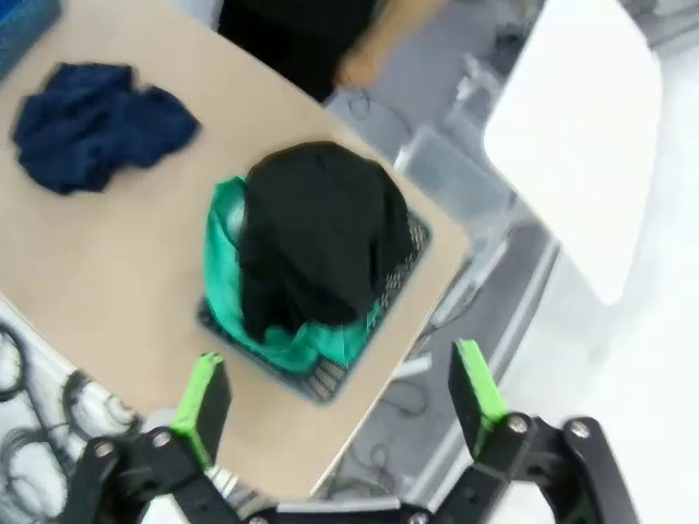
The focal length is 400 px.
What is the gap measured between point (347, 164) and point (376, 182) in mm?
42

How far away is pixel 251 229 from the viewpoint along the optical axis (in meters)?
0.42

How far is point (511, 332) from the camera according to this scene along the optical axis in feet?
6.17

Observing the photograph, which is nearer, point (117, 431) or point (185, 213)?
point (185, 213)

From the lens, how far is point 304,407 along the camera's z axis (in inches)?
24.76

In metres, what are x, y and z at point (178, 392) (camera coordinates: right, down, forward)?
(-0.267, 0.188, 0.564)

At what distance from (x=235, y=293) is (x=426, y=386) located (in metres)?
1.47

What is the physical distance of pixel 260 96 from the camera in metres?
0.62

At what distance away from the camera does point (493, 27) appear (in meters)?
1.98

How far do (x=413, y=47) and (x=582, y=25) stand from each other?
97.7 centimetres

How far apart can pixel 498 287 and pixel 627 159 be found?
1004 mm

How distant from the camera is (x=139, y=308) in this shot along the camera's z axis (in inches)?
21.67

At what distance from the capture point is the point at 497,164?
795 millimetres

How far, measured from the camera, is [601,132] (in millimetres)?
942

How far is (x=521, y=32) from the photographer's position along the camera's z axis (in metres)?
1.94

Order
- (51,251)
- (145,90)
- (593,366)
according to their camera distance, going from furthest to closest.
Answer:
(593,366), (145,90), (51,251)

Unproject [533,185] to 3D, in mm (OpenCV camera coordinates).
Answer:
(419, -200, 828)

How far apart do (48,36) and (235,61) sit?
39.4cm

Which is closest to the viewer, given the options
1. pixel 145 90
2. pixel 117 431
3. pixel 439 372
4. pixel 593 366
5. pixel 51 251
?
pixel 51 251

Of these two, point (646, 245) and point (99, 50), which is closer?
point (99, 50)

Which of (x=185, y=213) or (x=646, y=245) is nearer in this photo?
(x=185, y=213)

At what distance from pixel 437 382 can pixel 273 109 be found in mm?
1477

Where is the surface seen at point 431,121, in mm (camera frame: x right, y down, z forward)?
(394, -722, 1788)
